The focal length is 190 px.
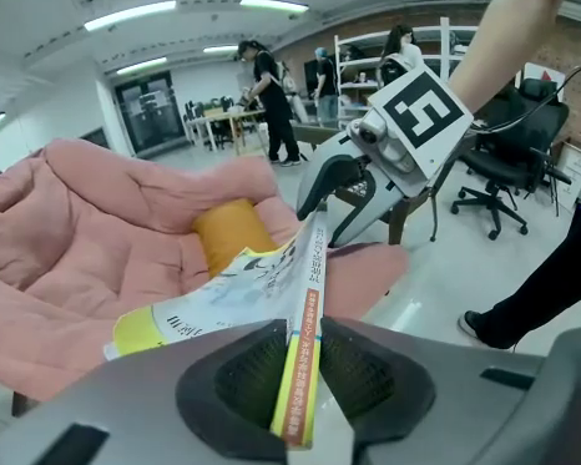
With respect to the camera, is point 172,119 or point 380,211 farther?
point 172,119

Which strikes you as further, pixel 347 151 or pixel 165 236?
pixel 165 236

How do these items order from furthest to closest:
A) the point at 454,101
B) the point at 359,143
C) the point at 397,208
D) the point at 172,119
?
the point at 172,119
the point at 397,208
the point at 359,143
the point at 454,101

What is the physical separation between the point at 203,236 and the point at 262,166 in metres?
0.308

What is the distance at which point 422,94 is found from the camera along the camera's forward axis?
0.371 feet

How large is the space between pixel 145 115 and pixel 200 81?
1.946 meters

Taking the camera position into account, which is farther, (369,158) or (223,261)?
(223,261)

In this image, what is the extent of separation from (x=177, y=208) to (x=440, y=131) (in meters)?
0.617

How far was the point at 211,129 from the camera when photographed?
3.622m

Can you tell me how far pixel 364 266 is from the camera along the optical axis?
0.209 meters

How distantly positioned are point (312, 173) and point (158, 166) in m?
0.568

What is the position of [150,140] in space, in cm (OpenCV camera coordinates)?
(-431.0, -274.7, 468.7)

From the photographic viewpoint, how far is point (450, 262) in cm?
86.7

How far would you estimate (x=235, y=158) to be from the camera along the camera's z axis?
61.2cm

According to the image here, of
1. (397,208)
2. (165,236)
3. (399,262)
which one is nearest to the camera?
(399,262)

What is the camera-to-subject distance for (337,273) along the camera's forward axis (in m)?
0.203

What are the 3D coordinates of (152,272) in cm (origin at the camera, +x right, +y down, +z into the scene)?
(-33.9, 10.0, 40.9)

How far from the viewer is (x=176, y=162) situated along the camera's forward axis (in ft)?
12.000

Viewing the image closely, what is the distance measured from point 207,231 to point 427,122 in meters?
0.502

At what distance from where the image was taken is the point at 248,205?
1.893 ft

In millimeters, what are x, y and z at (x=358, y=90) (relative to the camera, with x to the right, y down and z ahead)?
(1315, -2820, 3031)

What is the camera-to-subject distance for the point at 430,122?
11.6 centimetres

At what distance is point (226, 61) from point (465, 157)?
6.932 m
